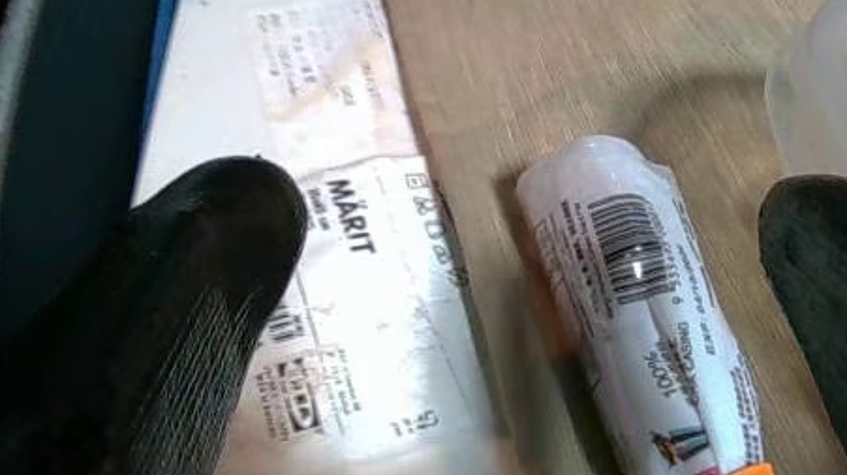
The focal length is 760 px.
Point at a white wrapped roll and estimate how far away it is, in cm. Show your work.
Position in the image: (665, 342)
Endpoints: (599, 412), (739, 348)
Size in the image = sqrt((739 - 599)^2 + (412 - 348)^2) = 154 px
Real size: about 3.1 cm
Distance from the camera = focal length * real size / size in the image = 760 * 3.1 / 154 = 15.3 cm
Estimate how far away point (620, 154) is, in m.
0.19
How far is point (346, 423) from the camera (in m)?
0.16
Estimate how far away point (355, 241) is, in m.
0.20
